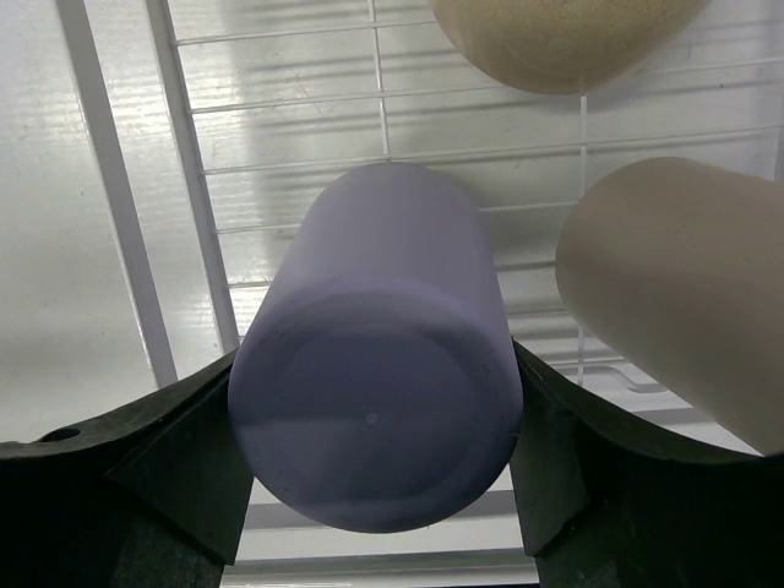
In the pointing direction, the distance still to close between the jaws and the tan tumbler located at (670, 254) is 19 millimeters.
To line up with the tan tumbler located at (670, 254), the gripper must shift right.
